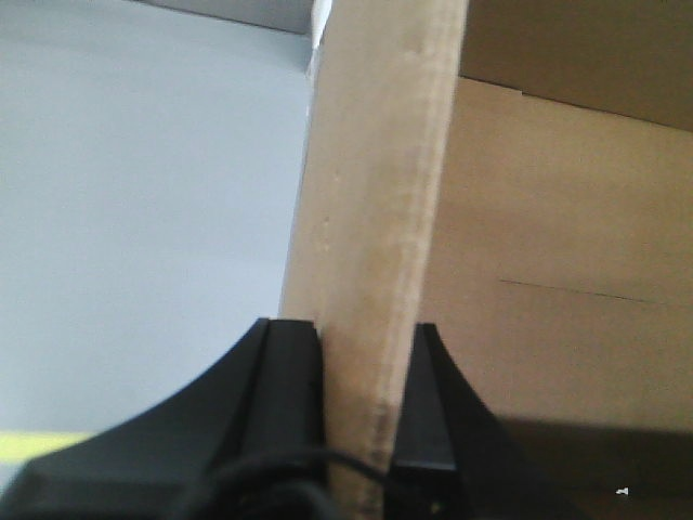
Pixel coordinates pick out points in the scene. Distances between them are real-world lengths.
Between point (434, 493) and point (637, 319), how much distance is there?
1.187ft

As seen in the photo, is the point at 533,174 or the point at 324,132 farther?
the point at 533,174

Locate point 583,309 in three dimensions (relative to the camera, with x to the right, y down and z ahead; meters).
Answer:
(0.167, 0.049, 0.363)

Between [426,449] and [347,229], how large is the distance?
4.6 cm

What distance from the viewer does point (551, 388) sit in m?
0.356

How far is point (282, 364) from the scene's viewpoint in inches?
3.67

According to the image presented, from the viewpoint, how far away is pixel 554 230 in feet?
1.192

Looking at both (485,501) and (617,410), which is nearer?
(485,501)

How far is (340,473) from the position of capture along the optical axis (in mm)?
70

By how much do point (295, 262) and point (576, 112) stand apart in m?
0.249

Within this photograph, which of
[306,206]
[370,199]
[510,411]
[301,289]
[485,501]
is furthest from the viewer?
[510,411]

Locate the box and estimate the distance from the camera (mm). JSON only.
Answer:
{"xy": [374, 217], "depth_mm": 85}

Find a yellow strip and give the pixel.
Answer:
[33, 446]

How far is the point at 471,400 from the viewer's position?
86mm

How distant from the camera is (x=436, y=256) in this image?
0.349 meters

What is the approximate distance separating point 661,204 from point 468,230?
149mm

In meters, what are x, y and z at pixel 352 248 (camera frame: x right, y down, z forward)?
(0.003, 0.002, 0.096)

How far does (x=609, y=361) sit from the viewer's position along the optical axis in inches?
14.43

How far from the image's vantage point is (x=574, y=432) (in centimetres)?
35.8
